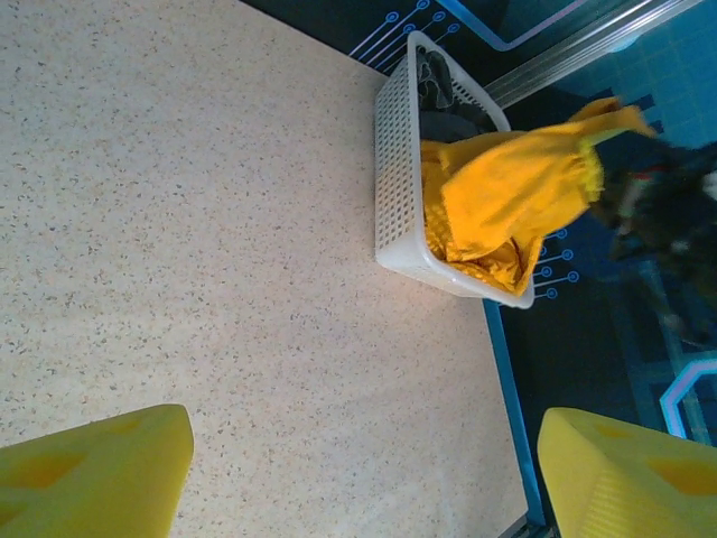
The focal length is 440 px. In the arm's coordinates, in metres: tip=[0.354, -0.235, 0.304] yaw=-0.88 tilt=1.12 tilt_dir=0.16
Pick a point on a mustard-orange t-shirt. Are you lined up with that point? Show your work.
Mustard-orange t-shirt: pixel (505, 196)
Where the gripper would land, going straight down: (46, 445)
Offset right in the image: about 0.304 m
Offset up in the image: about 0.245 m
Image right, in the arm's axes = (cos(yaw), sin(yaw)) = (cos(-0.88), sin(-0.88)) = (0.637, -0.771)
Image up, in the arm's axes = (-sin(yaw), cos(yaw)) = (0.771, 0.637)
Move = offset right * image right + offset up * image up = 0.304 * (0.637, -0.771) + 0.245 * (0.771, 0.637) = (0.383, -0.078) m
Target = tip + move = (0.354, -0.235) + (0.383, -0.078) = (0.737, -0.313) m
Distance to move = sqrt(0.383^2 + (-0.078)^2) = 0.391 m
Lined up (within 0.02 m)? 0.391 >= 0.02, so no
